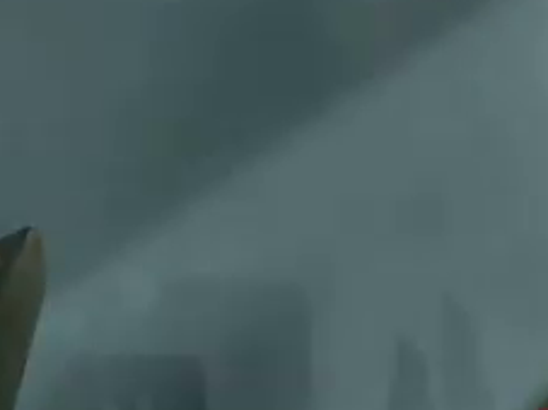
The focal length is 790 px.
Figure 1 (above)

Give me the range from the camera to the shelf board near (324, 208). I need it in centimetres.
26.1 cm

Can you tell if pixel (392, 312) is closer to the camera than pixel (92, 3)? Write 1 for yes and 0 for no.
1

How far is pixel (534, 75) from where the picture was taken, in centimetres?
29.3 cm

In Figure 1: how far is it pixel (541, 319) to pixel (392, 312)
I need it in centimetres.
4.7 cm

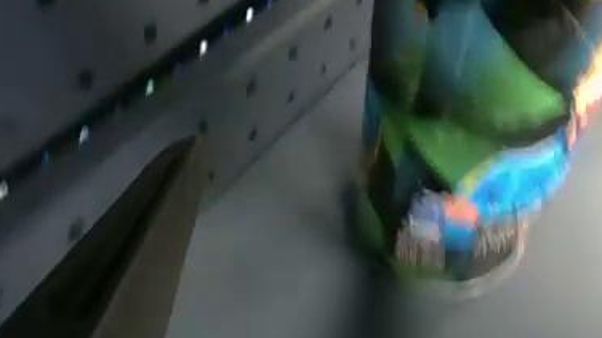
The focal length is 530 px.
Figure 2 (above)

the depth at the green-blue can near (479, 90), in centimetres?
10.9 cm

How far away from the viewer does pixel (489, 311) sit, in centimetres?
17.2 cm

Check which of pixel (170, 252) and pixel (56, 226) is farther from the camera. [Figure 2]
pixel (56, 226)

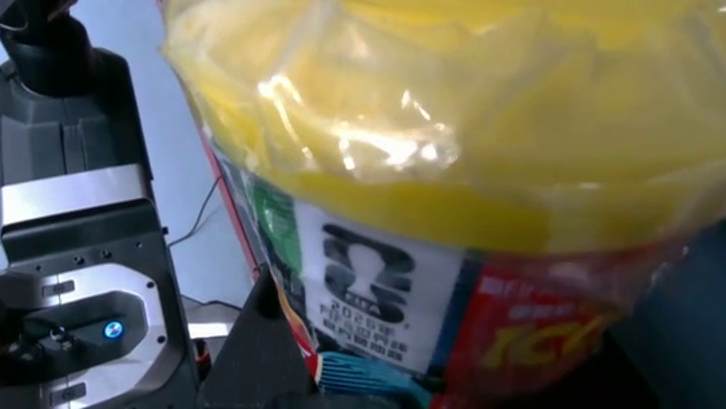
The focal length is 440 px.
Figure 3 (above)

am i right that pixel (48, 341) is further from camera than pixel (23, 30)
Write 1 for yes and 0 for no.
0

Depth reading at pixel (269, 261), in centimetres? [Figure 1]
25.1 cm

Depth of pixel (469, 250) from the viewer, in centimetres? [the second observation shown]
15.1 cm

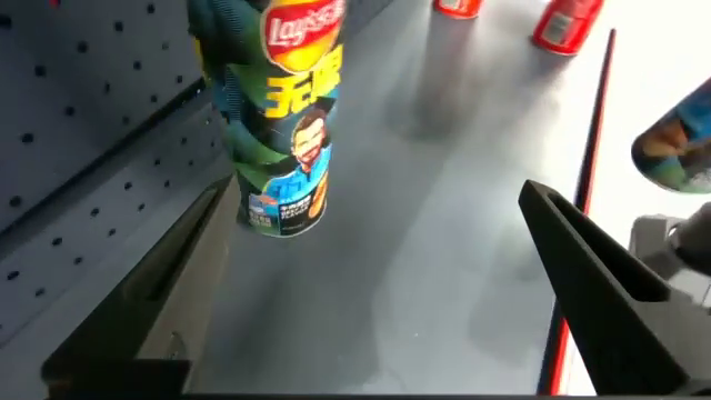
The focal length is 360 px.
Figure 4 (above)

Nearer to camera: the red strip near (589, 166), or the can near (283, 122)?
the can

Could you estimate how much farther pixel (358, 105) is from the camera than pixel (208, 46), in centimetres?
20.6 cm

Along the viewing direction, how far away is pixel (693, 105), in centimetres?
25.7 cm

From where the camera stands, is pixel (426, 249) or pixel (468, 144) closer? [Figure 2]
pixel (468, 144)

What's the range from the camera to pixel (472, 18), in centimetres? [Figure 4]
48.3 cm

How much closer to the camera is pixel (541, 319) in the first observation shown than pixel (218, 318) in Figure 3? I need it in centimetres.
80.1 cm

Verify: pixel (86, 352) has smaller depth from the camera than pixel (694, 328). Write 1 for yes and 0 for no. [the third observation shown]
0

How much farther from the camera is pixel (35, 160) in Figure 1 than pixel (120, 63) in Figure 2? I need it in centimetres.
11.2 cm

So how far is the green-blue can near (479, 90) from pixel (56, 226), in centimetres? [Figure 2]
11.3 cm

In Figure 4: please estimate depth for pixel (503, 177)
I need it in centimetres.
32.7 cm

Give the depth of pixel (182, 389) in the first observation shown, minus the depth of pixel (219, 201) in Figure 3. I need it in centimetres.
-114.9 cm

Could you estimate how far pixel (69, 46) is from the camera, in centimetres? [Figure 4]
18.1 cm

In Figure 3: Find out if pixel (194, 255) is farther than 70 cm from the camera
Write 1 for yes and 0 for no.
1

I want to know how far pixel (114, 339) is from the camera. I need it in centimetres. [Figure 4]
6.8 cm

